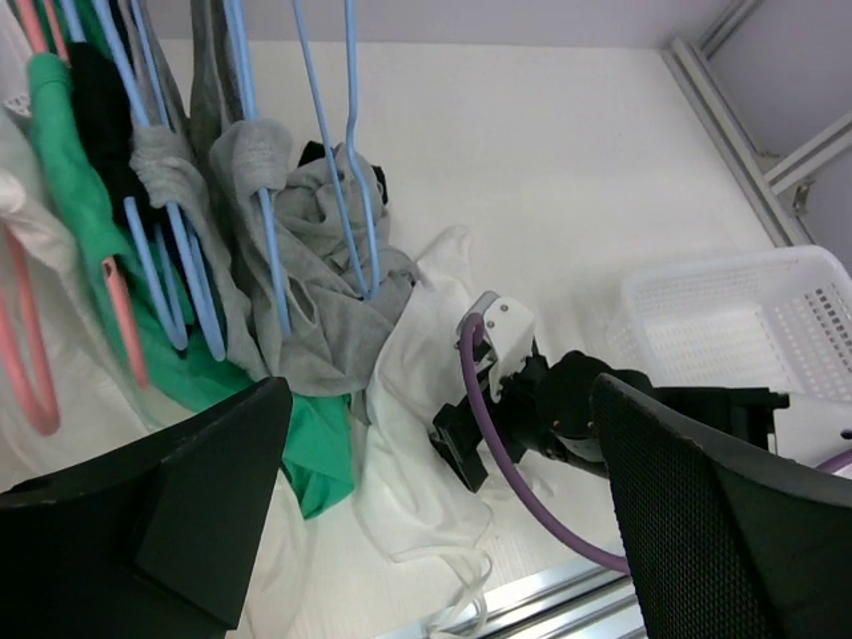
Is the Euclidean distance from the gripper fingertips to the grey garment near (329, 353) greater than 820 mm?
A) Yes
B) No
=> B)
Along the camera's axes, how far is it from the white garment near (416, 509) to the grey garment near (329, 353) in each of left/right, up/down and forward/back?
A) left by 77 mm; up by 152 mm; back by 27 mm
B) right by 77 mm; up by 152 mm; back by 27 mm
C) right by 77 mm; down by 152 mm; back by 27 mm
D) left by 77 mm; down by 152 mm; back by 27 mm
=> A)
